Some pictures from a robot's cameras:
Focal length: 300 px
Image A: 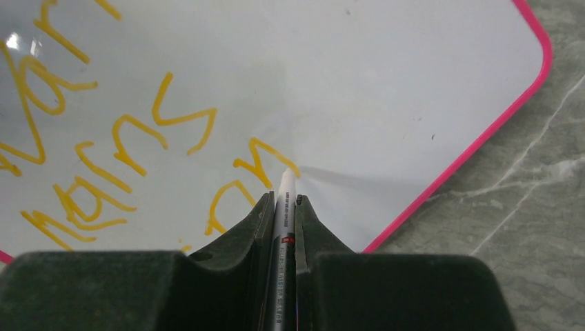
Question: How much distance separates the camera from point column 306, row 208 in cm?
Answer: 12.1 cm.

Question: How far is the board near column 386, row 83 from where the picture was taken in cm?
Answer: 17.6 cm.

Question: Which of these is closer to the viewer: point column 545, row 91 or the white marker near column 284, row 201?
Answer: The white marker near column 284, row 201.

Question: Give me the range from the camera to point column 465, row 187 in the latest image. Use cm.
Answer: 24.1 cm.

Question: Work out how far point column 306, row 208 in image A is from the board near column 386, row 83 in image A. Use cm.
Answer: 9.9 cm.

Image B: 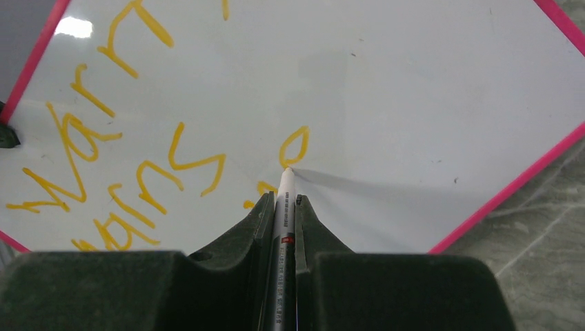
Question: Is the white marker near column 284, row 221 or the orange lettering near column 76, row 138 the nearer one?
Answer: The white marker.

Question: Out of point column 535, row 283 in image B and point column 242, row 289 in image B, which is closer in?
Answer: Point column 242, row 289 in image B.

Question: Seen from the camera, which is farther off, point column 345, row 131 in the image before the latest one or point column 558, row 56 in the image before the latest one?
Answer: Point column 558, row 56 in the image before the latest one.

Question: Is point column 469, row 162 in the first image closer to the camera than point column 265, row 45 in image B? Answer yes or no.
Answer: No.

